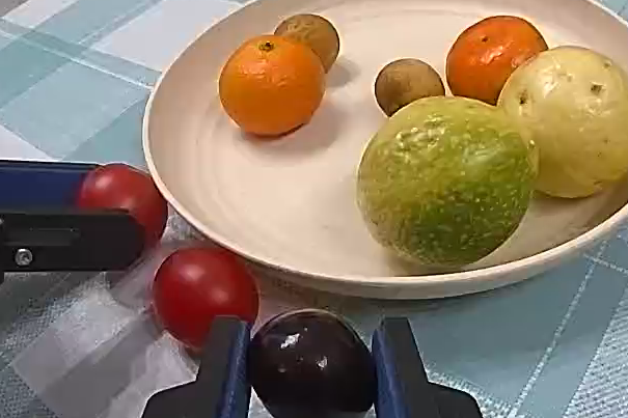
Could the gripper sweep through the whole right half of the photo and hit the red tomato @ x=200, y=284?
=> No.
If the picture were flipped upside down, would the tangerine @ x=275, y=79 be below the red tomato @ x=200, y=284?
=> Yes.
